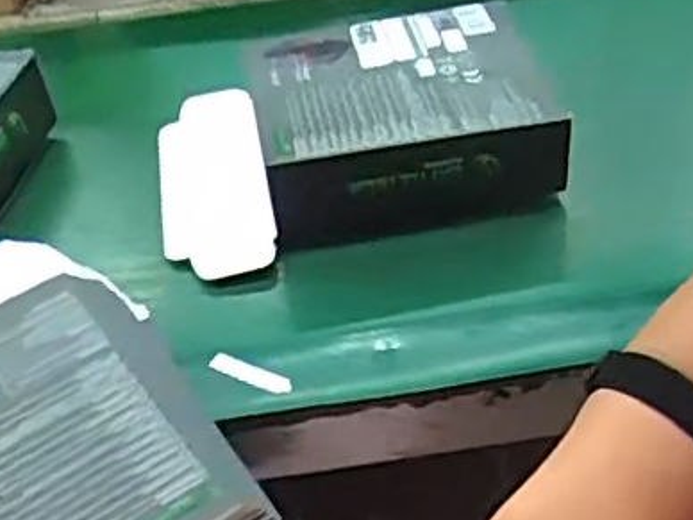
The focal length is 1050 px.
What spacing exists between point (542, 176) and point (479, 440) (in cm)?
17.4

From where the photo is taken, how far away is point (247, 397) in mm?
547

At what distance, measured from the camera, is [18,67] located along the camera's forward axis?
0.733m

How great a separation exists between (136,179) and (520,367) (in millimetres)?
332

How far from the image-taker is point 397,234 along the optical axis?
25.68 inches

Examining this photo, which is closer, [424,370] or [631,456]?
[631,456]

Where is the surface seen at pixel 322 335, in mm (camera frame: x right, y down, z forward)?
(-13, 42, 588)

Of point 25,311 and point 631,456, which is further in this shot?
point 25,311

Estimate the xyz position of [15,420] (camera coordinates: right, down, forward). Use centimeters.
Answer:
(-15.1, 7.4, 48.9)

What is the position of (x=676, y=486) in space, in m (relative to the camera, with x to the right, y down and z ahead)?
(0.122, 0.084, 0.377)

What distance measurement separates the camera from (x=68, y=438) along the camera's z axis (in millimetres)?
477

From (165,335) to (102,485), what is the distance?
14.1 centimetres

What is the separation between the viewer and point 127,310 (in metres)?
0.591

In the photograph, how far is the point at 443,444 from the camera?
1.875 ft

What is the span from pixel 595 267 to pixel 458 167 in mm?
101

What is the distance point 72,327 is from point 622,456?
0.913 feet

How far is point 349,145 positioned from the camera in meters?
0.624

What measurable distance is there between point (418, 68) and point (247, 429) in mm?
274

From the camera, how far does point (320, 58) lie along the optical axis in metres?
0.712

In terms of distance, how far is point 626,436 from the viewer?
392mm
